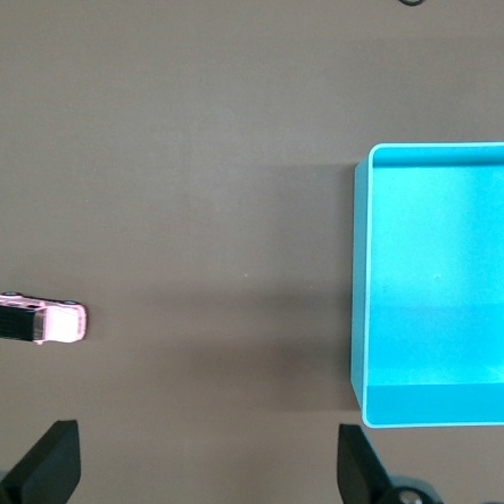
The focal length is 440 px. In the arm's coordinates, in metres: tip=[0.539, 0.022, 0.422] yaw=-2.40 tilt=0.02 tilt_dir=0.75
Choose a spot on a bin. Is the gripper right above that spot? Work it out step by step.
Bin: at (363, 286)
Going straight down, the gripper lands at: (238, 282)
Offset right in the image ≈ 0.143 m
Offset up in the image ≈ 0.006 m
Image right, in the arm's axes = (cos(yaw), sin(yaw)) = (cos(-2.40), sin(-2.40)) = (-0.737, -0.675)
Image up, in the arm's axes = (-sin(yaw), cos(yaw)) = (0.675, -0.737)
Move = offset right · image right + offset up · image up = 0.143 · (-0.737, -0.675) + 0.006 · (0.675, -0.737) = (-0.101, -0.101) m
Target = tip + move = (0.539, 0.022) + (-0.101, -0.101) = (0.438, -0.079) m
Length of the move = √((-0.101)² + (-0.101)²) = 0.143 m
Lined up (within 0.02 m)? 0.143 ≥ 0.02, so no
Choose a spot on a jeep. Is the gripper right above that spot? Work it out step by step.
Jeep: at (35, 322)
Going straight down, the gripper lands at: (238, 282)
Offset right in the image ≈ -0.240 m
Offset up in the image ≈ -0.036 m
Image right, in the arm's axes = (cos(yaw), sin(yaw)) = (cos(-2.40), sin(-2.40)) = (-0.737, -0.675)
Image up, in the arm's axes = (-sin(yaw), cos(yaw)) = (0.675, -0.737)
Move = offset right · image right + offset up · image up = -0.240 · (-0.737, -0.675) + (-0.036) · (0.675, -0.737) = (0.153, 0.189) m
Target = tip + move = (0.539, 0.022) + (0.153, 0.189) = (0.692, 0.211) m
Length of the move = √(0.153² + 0.189²) = 0.243 m
Lined up (within 0.02 m)? 0.243 ≥ 0.02, so no
